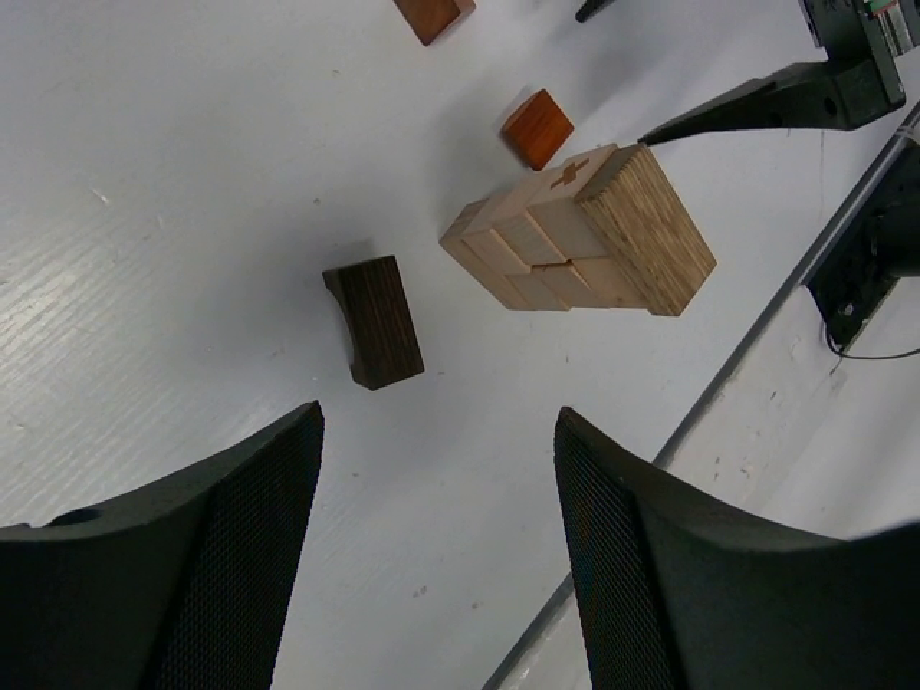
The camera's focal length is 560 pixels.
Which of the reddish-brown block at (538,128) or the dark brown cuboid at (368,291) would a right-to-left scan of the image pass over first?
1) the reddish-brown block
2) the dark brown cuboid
1
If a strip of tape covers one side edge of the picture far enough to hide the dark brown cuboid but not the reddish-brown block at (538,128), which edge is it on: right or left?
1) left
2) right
1
